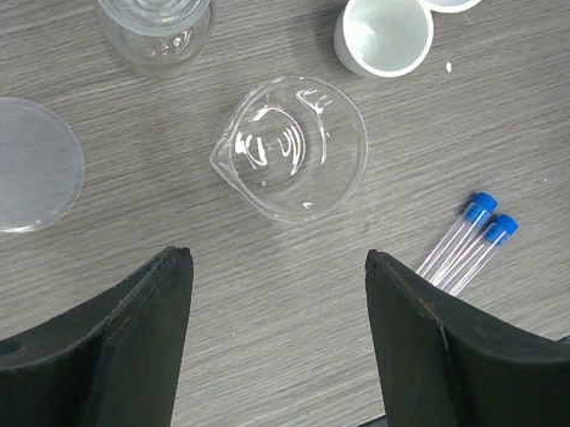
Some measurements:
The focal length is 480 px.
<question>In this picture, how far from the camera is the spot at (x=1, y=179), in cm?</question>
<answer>22.4</answer>
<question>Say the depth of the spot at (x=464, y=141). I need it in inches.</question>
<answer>10.9</answer>
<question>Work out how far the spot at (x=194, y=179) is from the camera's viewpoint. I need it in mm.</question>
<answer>245</answer>
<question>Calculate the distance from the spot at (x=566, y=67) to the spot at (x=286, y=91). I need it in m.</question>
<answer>0.178</answer>
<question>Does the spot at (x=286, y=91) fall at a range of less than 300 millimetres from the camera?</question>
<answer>yes</answer>
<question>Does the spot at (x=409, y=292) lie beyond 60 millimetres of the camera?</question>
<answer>yes</answer>
